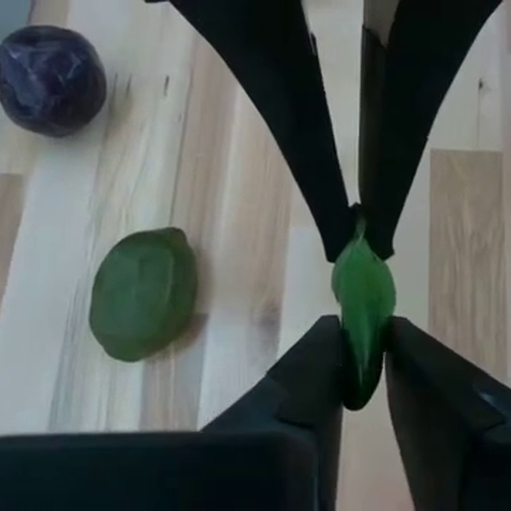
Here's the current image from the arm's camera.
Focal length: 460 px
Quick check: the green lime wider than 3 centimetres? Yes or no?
Yes
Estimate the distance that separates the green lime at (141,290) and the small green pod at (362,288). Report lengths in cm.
17.6
